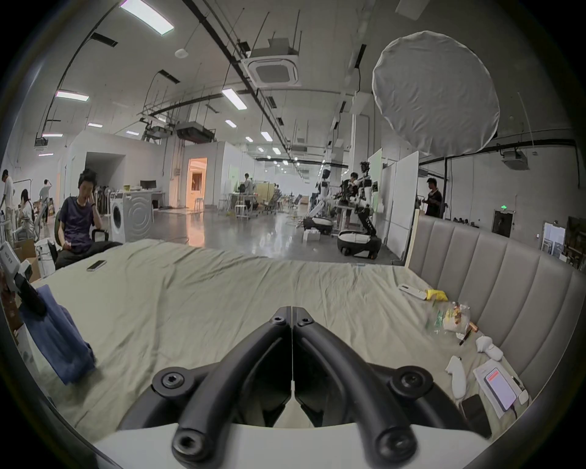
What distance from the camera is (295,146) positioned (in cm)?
723.9

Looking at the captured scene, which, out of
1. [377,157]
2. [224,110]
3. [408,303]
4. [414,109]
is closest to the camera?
[408,303]

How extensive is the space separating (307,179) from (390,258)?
537.9 cm

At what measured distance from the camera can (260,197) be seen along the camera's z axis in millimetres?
6829

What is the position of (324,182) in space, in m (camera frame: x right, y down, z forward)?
(0.725, -1.210, 3.847)

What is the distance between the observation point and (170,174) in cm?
588.0

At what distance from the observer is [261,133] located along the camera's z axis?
6.856 metres

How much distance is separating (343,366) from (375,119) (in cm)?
714.1

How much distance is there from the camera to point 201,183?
264.71 inches

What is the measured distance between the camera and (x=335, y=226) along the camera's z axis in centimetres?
453.0

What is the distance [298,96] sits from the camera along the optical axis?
5.309 m

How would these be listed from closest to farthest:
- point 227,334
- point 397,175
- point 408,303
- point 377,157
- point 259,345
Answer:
point 259,345
point 227,334
point 408,303
point 397,175
point 377,157

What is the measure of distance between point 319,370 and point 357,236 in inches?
106.56

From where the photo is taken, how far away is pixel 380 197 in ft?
11.732

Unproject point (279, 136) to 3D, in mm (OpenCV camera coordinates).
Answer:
(-609, -4354, 6867)

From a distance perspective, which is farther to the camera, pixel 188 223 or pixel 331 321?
pixel 188 223

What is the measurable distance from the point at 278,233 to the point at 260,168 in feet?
14.487

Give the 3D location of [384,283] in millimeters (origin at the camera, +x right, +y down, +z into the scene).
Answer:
(452, 240, 766)

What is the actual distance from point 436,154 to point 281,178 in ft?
21.780

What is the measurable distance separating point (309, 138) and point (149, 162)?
23.667 feet

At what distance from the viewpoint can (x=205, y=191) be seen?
21.851 ft

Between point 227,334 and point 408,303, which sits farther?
point 408,303

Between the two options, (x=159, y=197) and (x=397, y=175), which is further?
(x=159, y=197)
